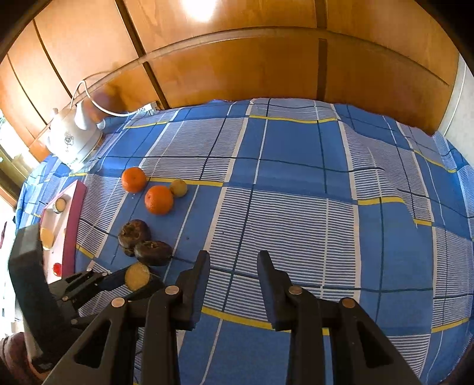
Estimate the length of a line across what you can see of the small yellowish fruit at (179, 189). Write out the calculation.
Actual size ≈ 2.5 cm
Opposite edges: (174, 180), (183, 196)
Size in the image = sqrt((183 - 174)^2 + (196 - 180)^2) = 18 px
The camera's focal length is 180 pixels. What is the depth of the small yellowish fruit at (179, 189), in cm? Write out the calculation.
Depth = focal length * actual size / size in the image = 180 * 2.5 / 18 = 25.0 cm
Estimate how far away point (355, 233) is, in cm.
17.4
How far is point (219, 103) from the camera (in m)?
0.351
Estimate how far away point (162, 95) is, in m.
0.383
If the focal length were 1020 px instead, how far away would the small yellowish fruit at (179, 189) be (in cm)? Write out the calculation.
Depth = focal length * actual size / size in the image = 1020 * 2.5 / 18 = 141.7 cm
